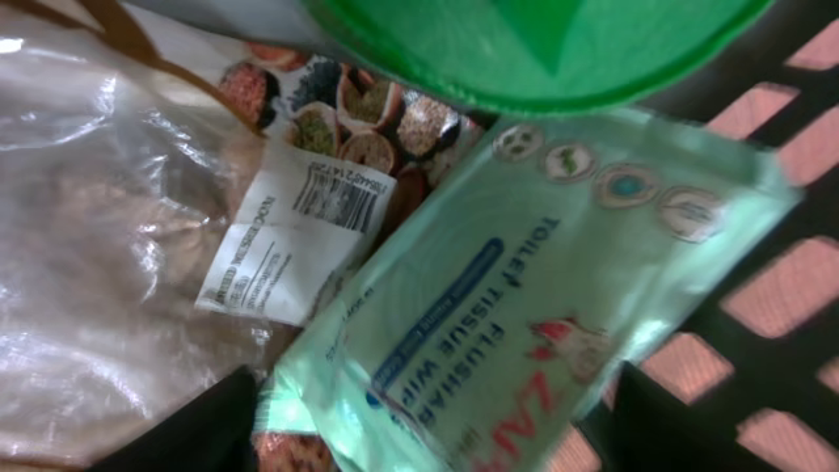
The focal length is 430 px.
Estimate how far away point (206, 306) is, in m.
0.108
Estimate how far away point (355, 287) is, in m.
0.110
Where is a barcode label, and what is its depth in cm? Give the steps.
Pixel: (333, 201)
Opposite edges: (303, 190), (371, 213)
Apparent size = sqrt((371 - 303)^2 + (213 - 190)^2) = 72 px
Physical size ≈ 1.9 cm
Depth = focal length * physical size / apparent size = 430 * 1.9 / 72 = 11.3 cm
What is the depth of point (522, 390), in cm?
8.2
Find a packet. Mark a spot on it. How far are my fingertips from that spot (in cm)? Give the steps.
Where the fingertips would meet: at (417, 388), depth ≈ 9.5 cm
Packet: at (598, 214), depth ≈ 9.4 cm
Forward = object depth - fingertip depth = 9.4 - 9.5 = -0.1 cm
Right of the fingertips ≈ 4.0 cm
Down from the fingertips ≈ -3.9 cm
Total distance = sqrt(forward^2 + right^2 + down^2) = sqrt((-0.1)^2 + 4.0^2 + (-3.9)^2) = 5.6 cm
